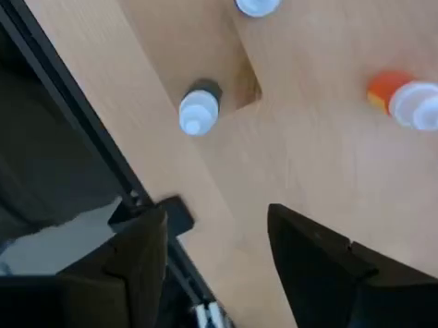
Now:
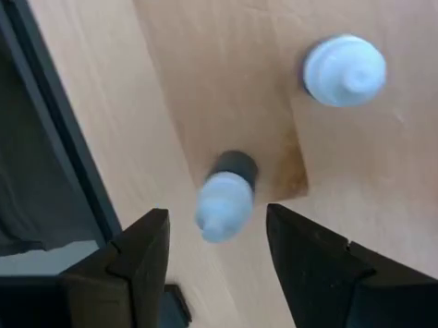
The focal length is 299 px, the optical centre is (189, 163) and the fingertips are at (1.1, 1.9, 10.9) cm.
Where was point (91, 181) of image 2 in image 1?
[85, 113]
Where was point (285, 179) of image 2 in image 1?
[243, 89]
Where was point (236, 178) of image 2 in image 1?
[205, 93]
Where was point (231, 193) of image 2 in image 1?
[203, 103]
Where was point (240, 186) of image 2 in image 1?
[209, 98]
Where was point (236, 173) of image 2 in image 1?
[204, 89]
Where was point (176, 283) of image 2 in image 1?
[178, 195]
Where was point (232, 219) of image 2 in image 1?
[206, 119]
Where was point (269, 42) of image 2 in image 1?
out of view
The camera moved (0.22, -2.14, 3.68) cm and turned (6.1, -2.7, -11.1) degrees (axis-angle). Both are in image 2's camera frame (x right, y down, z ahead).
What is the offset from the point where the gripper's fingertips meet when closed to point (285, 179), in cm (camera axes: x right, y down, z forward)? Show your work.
Same point in image 1: (243, 89)
Lens distortion: small
Corrected for the turn = (243, 89) rotated by (-6.1, 2.7, 11.1) degrees = (267, 134)
Disparity in y = 134 - 179 = -45 px
Pixels from centre = 134 - 163 = -29 px
Depth = (focal length × move down - pixels from centre × move ahead) / disparity = (299 × (-2.14) - (-29) × 3.68) / (-45) = (-639.86 - (-106.72)) / (-45) = -533.14 / (-45) = 11.8 cm
Right of the camera = (x - centre x) × depth / focal length = (285 - 189) × 11.8 / 299 = 3.8 cm
Down from the camera = (y - centre y) × depth / focal length = (179 - 163) × 11.8 / 299 = 0.6 cm
From the fingertips = (right, down, depth) - fingertips = (3.8, 0.6, 11.8) - (1.1, 1.9, 10.9) = (2.7, -1.3, 0.9) cm
Would the fingertips close on that exact spot? maybe
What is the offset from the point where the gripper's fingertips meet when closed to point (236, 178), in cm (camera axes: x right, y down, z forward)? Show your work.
Same point in image 1: (205, 93)
Lens distortion: small
Corrected for the turn = (205, 93) rotated by (-6.1, 2.7, 11.1) degrees = (229, 131)
Disparity in y = 131 - 178 = -47 px
Pixels from centre = 131 - 163 = -32 px
Depth = (focal length × move down - pixels from centre × move ahead) / disparity = (299 × (-2.14) - (-32) × 3.68) / (-47) = (-639.86 - (-117.76)) / (-47) = -522.1 / (-47) = 11.1 cm
Right of the camera = (x - centre x) × depth / focal length = (236 - 189) × 11.1 / 299 = 1.7 cm
Down from the camera = (y - centre y) × depth / focal length = (178 - 163) × 11.1 / 299 = 0.6 cm
From the fingertips = (right, down, depth) - fingertips = (1.7, 0.6, 11.1) - (1.1, 1.9, 10.9) = (0.6, -1.3, 0.2) cm
Would the fingertips close on that exact spot? maybe
